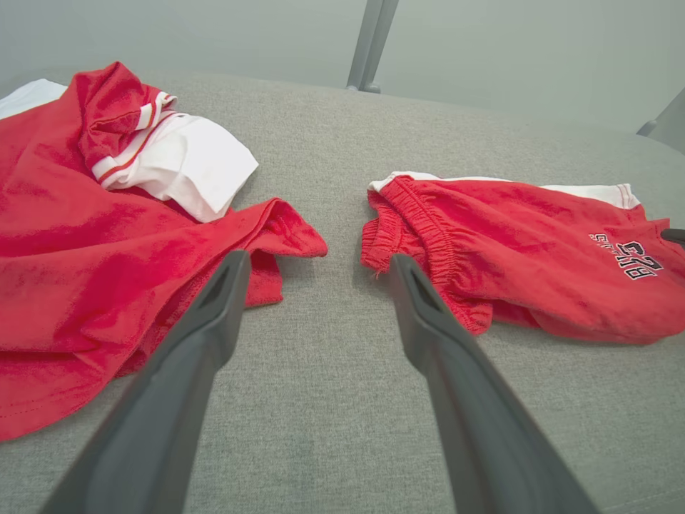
Distance of the point at <57, 455> from the lens? 15.3 cm.
Distance of the point at <122, 19> from the lens? 52.8 cm.
Distance of the point at <581, 378> from the lens? 25.8 cm.
Distance of the point at <225, 335> from the lens? 8.0 cm.
Distance of the point at <85, 196> from the lens? 20.1 cm.
